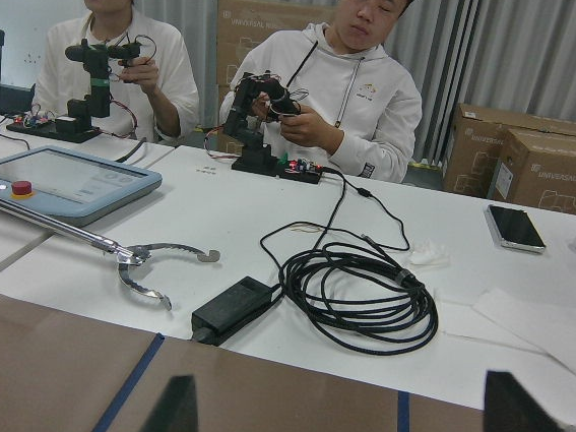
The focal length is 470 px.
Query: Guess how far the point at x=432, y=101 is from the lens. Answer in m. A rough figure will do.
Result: roughly 3.0 metres
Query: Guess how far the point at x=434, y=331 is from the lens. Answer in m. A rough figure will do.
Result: roughly 0.6 metres
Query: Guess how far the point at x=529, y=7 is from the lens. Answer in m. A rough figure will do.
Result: roughly 2.7 metres
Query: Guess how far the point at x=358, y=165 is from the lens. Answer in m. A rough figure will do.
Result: roughly 1.3 metres
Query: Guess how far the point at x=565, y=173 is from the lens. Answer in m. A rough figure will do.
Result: roughly 2.3 metres
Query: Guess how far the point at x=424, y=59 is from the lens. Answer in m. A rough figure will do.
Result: roughly 2.9 metres
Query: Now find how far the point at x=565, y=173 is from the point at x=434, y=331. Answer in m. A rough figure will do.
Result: roughly 2.1 metres
